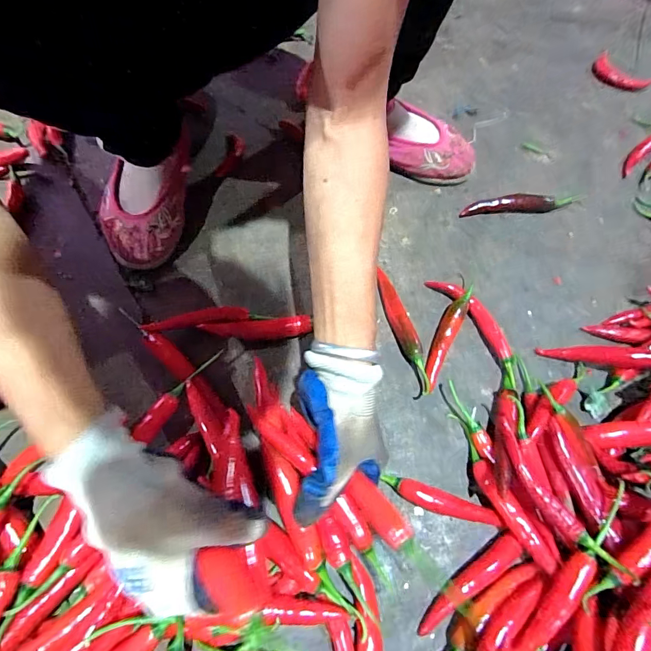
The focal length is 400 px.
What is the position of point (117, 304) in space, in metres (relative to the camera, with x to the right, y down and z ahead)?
(-0.234, -0.023, 0.453)

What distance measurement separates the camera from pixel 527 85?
0.620 metres

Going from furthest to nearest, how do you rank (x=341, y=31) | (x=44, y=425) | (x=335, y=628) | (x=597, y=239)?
(x=597, y=239)
(x=335, y=628)
(x=341, y=31)
(x=44, y=425)

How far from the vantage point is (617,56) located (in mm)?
646

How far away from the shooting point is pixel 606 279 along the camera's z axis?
1.544ft

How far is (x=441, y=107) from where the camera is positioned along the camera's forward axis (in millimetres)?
595

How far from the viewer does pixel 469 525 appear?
355 mm

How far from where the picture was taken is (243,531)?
0.257 m

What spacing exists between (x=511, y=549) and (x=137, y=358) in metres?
0.404

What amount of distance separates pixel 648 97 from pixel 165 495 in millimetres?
862

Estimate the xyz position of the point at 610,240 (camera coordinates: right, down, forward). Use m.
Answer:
(0.364, -0.108, 0.498)

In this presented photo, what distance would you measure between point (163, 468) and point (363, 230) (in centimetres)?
22.0

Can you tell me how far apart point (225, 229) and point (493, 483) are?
405mm

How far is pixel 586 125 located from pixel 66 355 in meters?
0.718

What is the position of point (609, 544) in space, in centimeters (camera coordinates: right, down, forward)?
(23.0, 17.7, 31.4)

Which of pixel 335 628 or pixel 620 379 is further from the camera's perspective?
pixel 620 379

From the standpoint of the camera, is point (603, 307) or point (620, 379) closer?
point (620, 379)

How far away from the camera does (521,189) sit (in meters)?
0.516

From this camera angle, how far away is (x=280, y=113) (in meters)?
0.571

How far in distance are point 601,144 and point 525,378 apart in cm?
40.3

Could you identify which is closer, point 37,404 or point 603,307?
point 37,404

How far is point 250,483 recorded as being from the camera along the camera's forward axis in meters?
0.317

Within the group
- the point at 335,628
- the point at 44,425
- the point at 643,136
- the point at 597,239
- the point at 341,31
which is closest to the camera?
the point at 44,425
